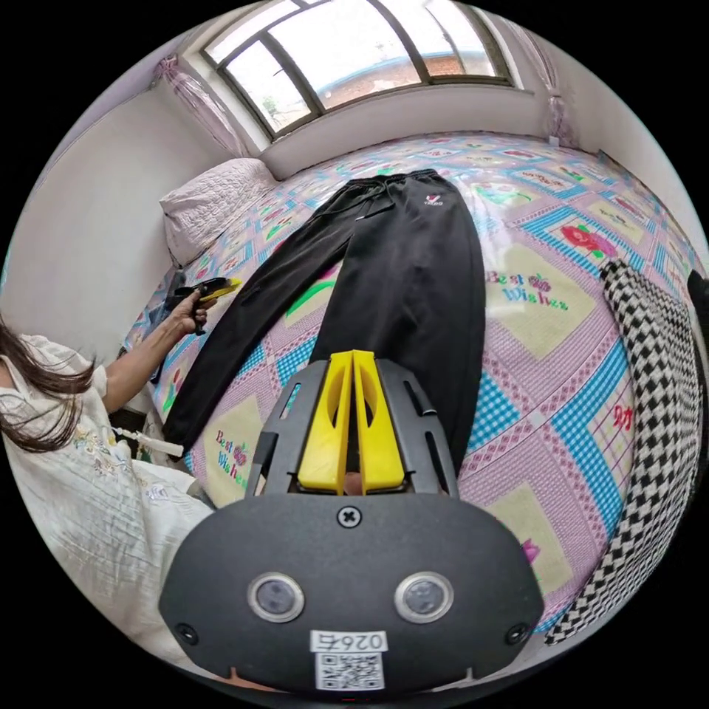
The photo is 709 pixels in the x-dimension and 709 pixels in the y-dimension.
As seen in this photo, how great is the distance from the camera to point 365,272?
35.1cm

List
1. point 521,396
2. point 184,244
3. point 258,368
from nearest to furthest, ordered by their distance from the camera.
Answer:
point 521,396 < point 258,368 < point 184,244

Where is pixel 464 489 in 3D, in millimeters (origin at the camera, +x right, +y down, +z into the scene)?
(109, 132, 172)

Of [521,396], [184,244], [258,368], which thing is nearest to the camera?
[521,396]

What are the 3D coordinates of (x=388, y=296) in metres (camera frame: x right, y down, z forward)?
(0.047, -0.093, 0.299)

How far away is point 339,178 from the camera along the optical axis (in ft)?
2.527

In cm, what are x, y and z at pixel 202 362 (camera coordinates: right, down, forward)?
(-39.4, 0.7, 44.7)

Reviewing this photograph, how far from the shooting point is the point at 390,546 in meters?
0.038

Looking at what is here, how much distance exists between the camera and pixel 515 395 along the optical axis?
19.0 cm

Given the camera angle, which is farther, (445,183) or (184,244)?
(184,244)

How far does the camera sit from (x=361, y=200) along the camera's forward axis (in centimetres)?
48.1

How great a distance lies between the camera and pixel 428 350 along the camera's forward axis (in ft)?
0.806

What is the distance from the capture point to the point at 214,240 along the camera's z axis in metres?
1.196

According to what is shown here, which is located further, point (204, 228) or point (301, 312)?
point (204, 228)

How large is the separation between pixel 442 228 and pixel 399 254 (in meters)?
0.106

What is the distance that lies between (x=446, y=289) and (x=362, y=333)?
0.137 meters

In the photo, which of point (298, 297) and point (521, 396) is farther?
point (298, 297)

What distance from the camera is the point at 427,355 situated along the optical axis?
0.243m

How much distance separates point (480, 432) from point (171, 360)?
2.946 ft

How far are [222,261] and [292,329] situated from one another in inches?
32.38

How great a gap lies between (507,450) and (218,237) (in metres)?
1.876

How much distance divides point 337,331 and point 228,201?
1.722 m

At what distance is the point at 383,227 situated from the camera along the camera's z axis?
0.396 meters
